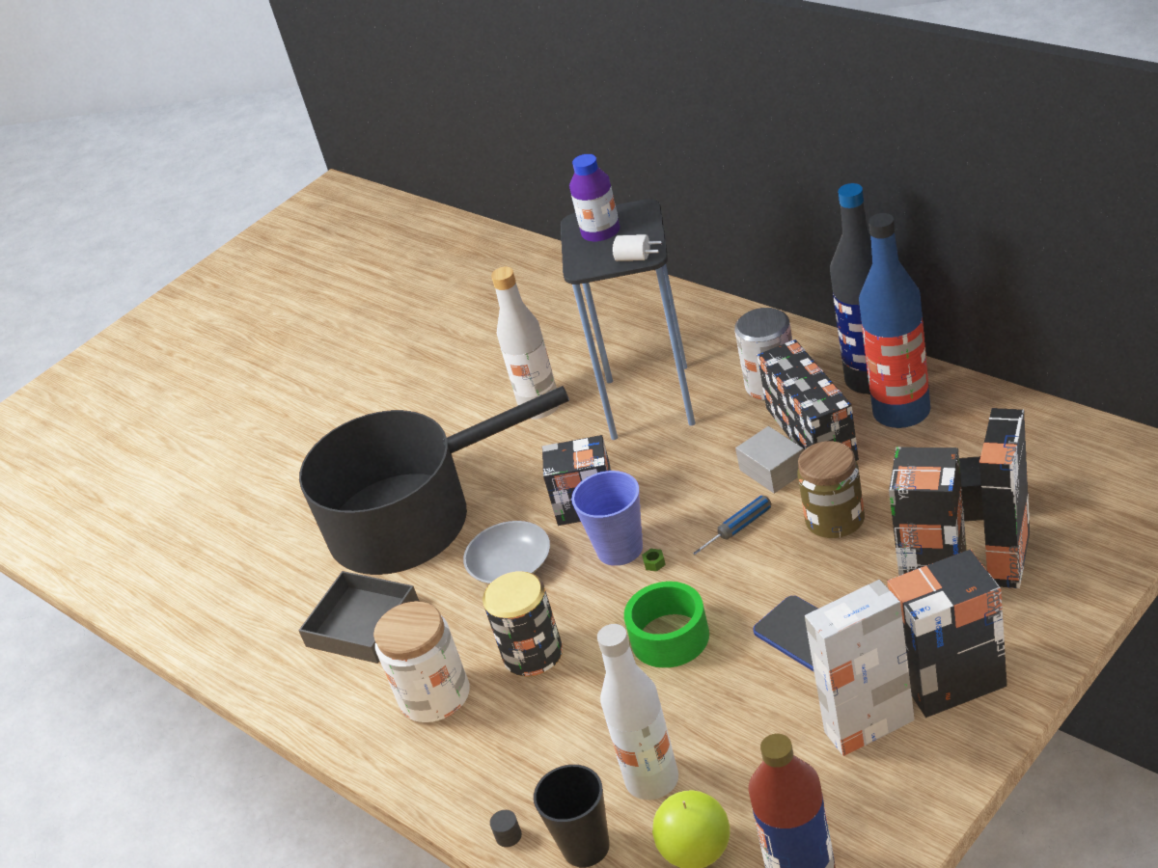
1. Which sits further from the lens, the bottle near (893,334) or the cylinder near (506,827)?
When the cylinder near (506,827) and the bottle near (893,334) are compared by camera distance, the farther is the bottle.
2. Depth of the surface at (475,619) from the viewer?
In this image, the depth of the surface at (475,619) is roughly 2.08 m.
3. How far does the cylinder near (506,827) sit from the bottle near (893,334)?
A straight line from the bottle near (893,334) to the cylinder near (506,827) would be 0.78 m long.
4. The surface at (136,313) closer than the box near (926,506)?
no
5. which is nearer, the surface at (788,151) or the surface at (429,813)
Depth-wise, of the surface at (788,151) and the surface at (429,813), the nearer is the surface at (429,813).
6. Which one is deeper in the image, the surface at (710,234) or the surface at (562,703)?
Of the surface at (562,703) and the surface at (710,234), the one sitting further away is the surface at (710,234).
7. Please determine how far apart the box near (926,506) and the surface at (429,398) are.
The vector from the box near (926,506) to the surface at (429,398) has a length of 0.86 m.
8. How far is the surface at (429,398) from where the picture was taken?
The depth of the surface at (429,398) is 2.45 m.
